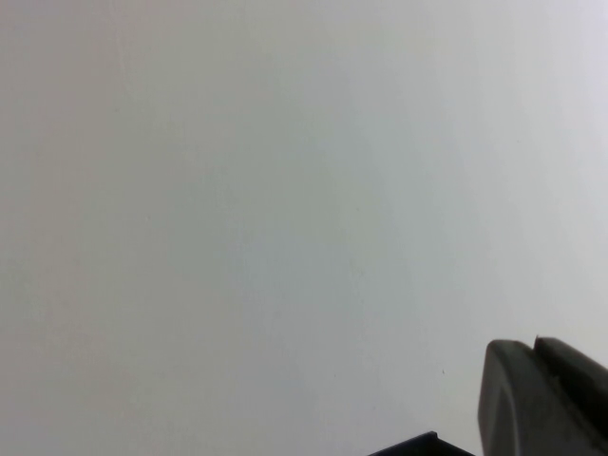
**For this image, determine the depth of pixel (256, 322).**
approx. 0.531 m

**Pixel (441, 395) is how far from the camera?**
approx. 0.584 m

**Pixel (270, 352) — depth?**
approx. 0.536 m

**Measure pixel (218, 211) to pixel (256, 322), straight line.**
approx. 0.108 m

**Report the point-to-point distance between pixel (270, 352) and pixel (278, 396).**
approx. 0.042 m

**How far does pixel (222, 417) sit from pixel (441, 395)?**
approx. 0.219 m

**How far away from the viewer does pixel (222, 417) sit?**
approx. 0.527 m

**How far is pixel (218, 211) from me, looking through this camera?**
approx. 0.518 m

